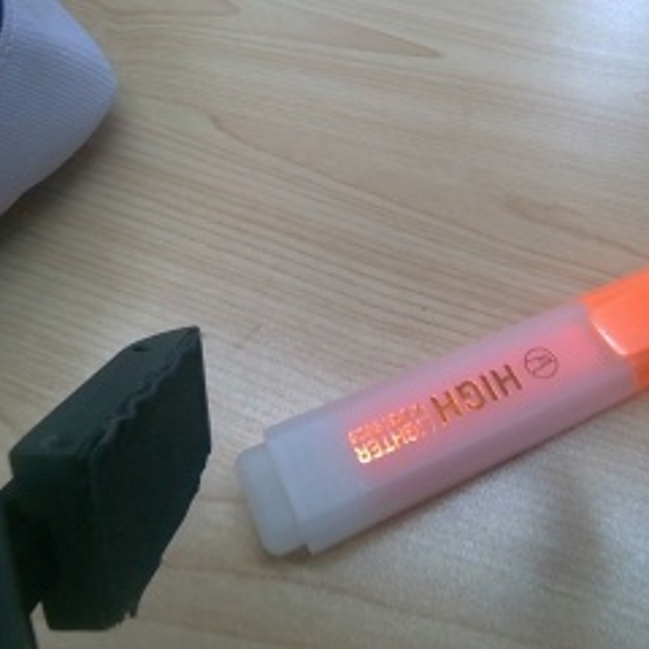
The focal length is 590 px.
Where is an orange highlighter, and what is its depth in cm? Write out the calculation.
Location: (379, 450)
Opposite edges: (476, 341), (528, 448)
Size in pixels = sqrt((528 - 476)^2 + (448 - 341)^2) = 119 px
Actual size: about 2.5 cm
Depth = focal length * actual size / size in pixels = 590 * 2.5 / 119 = 12.4 cm
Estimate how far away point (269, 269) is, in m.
0.150
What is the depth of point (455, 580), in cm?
11.5
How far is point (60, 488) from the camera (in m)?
0.061
